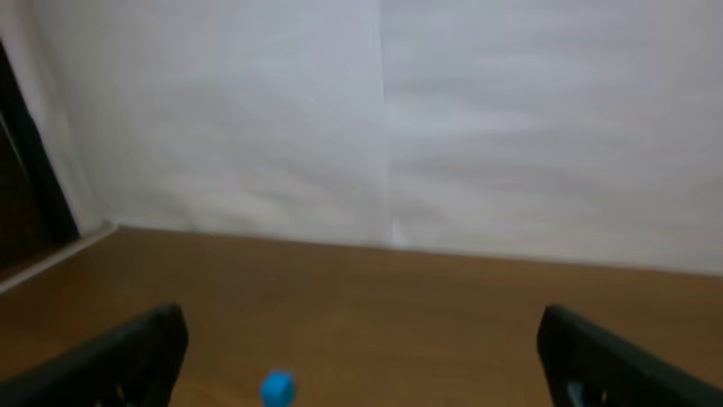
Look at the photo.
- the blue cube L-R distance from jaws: left 9.4 cm
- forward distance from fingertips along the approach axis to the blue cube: 18.7 cm
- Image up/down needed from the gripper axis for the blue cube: down
